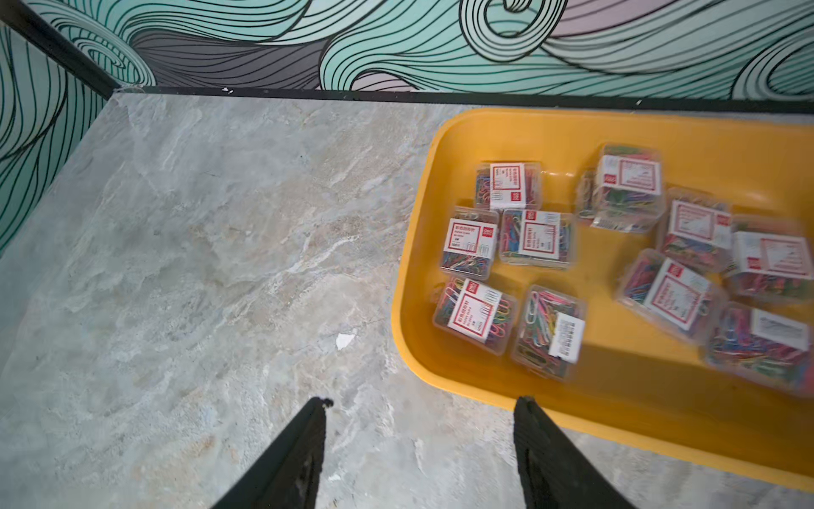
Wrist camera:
What is the fingertip distance to the yellow plastic tray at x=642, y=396? Measure in cm. 26.0
